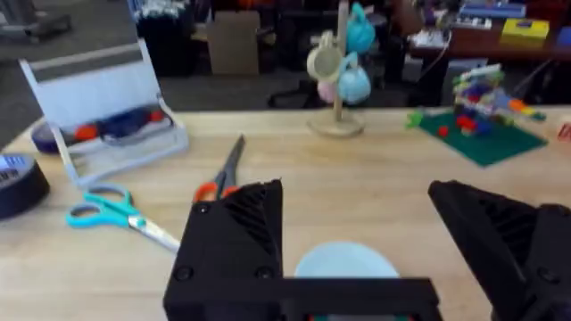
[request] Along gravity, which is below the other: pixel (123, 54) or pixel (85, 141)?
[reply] Pixel (85, 141)
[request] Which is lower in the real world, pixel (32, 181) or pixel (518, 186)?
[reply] Pixel (518, 186)
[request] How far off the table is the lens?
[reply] 31.6 centimetres
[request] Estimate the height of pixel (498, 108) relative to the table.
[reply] 6.2 centimetres
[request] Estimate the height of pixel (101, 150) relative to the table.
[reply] 2.9 centimetres
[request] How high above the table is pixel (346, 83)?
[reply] 10.4 centimetres
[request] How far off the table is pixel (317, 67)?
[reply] 12.5 centimetres
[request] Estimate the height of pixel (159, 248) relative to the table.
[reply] 0.0 centimetres
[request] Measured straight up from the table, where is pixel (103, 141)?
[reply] 4.3 centimetres
